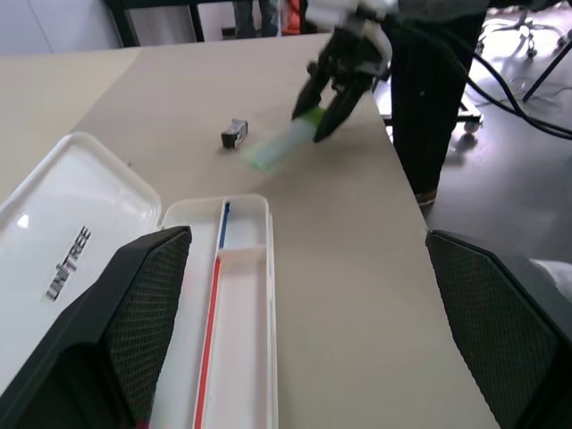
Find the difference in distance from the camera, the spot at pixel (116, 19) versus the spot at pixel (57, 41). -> 29.5 centimeters
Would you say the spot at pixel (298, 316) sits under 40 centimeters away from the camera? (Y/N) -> Y
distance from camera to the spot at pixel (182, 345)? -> 22.1 centimeters
